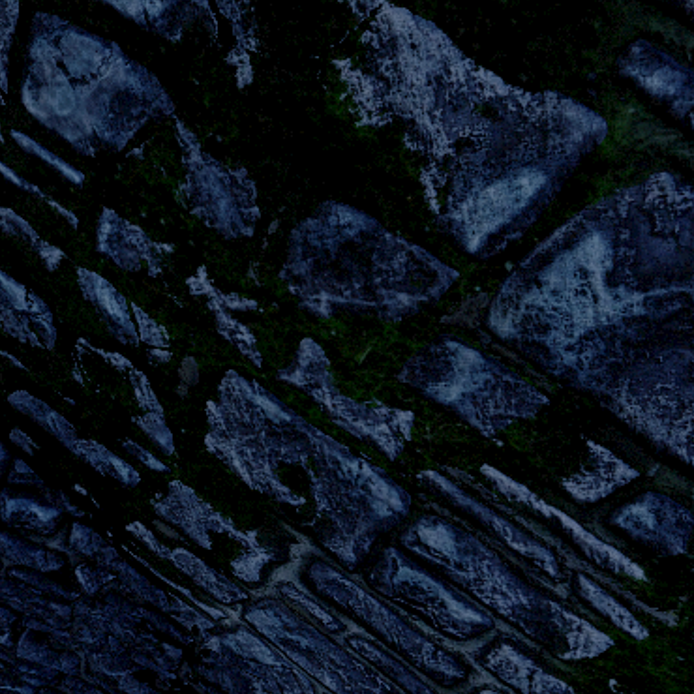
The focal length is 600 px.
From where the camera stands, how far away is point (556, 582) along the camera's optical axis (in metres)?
2.70

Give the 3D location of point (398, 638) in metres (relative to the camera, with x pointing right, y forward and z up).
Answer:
(0.27, 3.40, -1.62)

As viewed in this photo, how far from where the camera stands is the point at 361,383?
2.55 meters

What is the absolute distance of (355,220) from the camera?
216 centimetres

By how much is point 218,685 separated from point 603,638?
3.07 meters

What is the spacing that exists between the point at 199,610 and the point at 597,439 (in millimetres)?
3153

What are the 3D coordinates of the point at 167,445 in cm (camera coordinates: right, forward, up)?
(-102, 333, -55)

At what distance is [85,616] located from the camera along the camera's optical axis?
15.3 ft

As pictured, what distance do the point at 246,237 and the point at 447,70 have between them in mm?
991

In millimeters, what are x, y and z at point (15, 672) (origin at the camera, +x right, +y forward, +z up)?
(-2945, 5151, -2877)

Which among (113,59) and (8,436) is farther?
(8,436)

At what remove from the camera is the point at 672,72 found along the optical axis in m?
1.60

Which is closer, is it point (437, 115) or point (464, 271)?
point (437, 115)

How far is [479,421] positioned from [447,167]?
3.29 feet

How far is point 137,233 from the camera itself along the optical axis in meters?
2.60

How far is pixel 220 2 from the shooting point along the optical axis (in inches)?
76.3

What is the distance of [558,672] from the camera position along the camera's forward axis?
3006mm

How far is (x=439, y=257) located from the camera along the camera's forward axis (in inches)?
83.2

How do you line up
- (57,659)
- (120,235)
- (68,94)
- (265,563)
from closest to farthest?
1. (68,94)
2. (120,235)
3. (265,563)
4. (57,659)

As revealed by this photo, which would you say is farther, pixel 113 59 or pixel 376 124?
pixel 113 59

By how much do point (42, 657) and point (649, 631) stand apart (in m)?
4.77

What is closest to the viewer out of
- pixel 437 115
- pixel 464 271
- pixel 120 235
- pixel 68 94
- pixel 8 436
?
pixel 437 115

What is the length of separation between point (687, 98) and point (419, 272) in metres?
0.92
